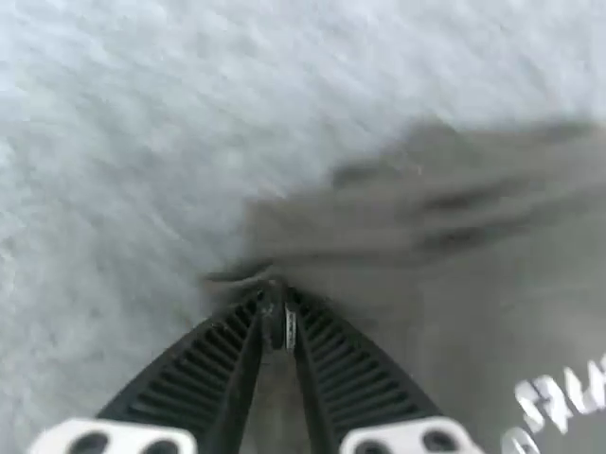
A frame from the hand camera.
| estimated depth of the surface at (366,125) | 15.1 centimeters |
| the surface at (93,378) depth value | 14.3 centimeters |
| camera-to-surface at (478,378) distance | 14.5 centimeters |
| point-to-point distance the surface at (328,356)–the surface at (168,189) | 7.8 centimeters |
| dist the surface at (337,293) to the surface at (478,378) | 5.5 centimeters |
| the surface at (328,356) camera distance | 10.0 centimeters |
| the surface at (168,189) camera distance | 14.3 centimeters |
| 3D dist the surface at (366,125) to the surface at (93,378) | 12.6 centimeters |
